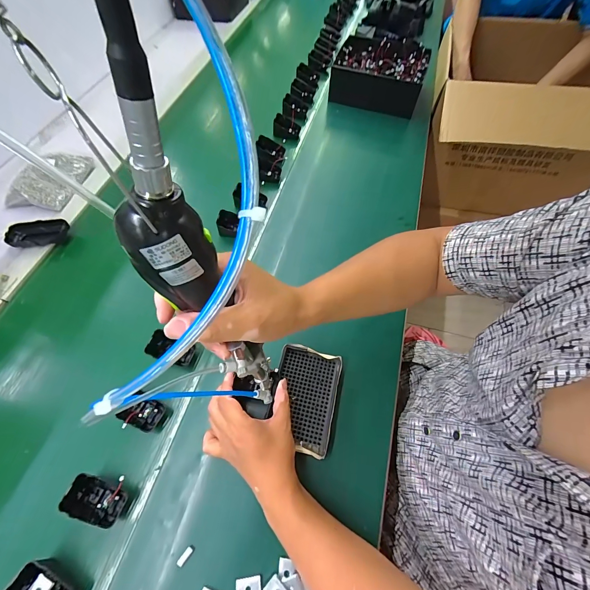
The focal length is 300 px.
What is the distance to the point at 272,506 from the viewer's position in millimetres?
343

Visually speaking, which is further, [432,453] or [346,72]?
[346,72]

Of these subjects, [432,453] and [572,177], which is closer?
[432,453]

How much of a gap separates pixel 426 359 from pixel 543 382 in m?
0.365

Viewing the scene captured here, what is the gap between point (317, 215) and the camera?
2.199 feet

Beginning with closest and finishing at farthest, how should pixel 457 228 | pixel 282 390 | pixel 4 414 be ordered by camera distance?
1. pixel 457 228
2. pixel 282 390
3. pixel 4 414

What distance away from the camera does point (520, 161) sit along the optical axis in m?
0.852

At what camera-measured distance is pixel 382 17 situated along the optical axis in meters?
1.007

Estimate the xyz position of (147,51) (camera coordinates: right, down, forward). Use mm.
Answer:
(-491, -809, 992)

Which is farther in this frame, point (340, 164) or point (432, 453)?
point (340, 164)

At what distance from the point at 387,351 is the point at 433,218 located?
834 mm

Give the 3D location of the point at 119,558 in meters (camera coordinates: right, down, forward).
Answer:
(-0.218, 0.328, 0.371)

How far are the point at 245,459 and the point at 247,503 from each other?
0.071 meters

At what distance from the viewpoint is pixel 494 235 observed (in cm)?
31.7

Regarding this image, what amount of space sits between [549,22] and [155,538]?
1.524 meters

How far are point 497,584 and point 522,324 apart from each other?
0.702 feet

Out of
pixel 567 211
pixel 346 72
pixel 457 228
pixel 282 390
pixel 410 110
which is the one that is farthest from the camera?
pixel 410 110

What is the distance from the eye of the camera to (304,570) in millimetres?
310

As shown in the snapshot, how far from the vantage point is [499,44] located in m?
0.914

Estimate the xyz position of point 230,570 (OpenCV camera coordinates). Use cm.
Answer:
(-7.7, 32.9, 35.8)

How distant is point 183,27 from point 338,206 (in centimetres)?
96.2

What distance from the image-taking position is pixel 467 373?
0.418 m

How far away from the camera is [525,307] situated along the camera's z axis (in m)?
0.283
